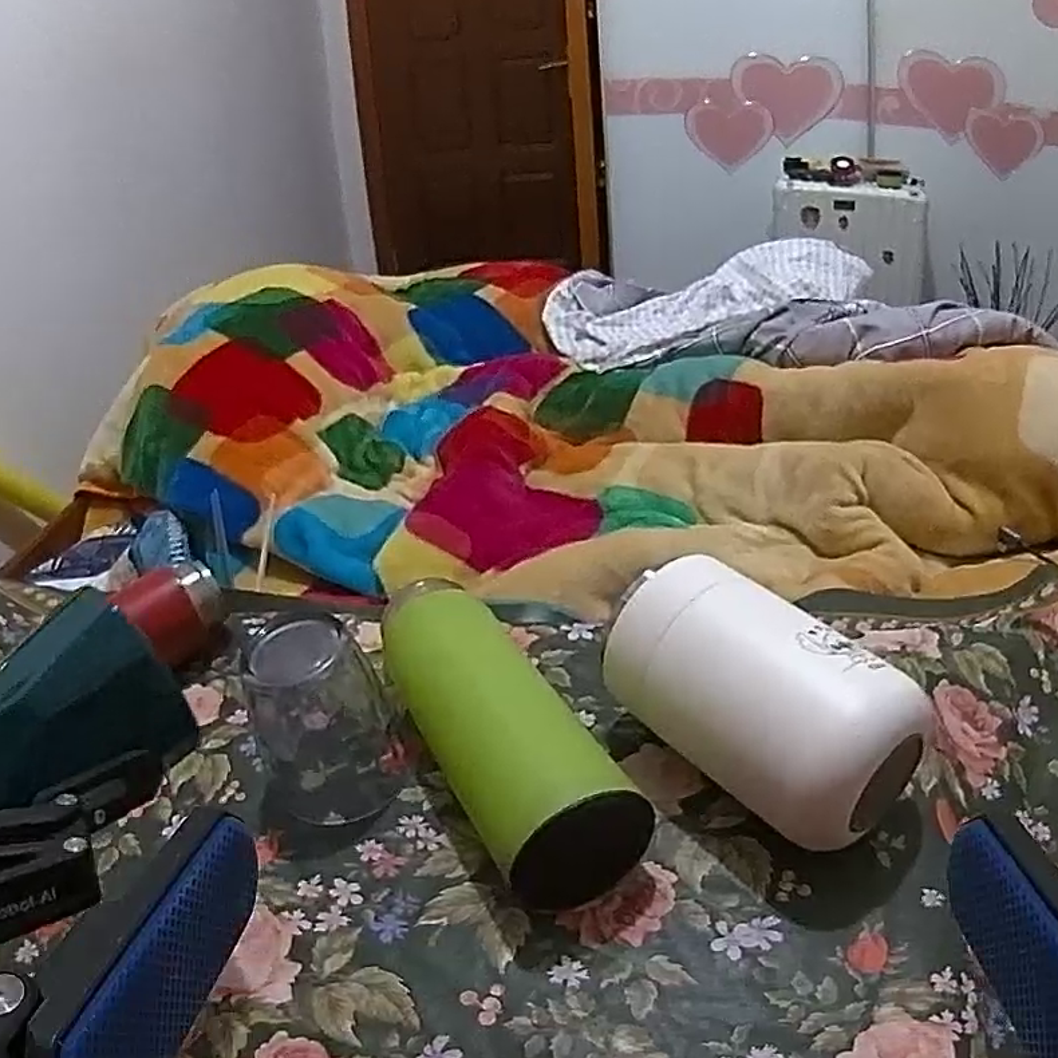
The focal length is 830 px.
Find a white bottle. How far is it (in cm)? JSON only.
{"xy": [817, 733], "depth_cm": 29.8}
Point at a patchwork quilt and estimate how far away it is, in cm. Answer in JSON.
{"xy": [370, 437], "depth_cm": 90.4}
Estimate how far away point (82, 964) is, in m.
0.076
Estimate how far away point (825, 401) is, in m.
0.765
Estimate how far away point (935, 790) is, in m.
0.360
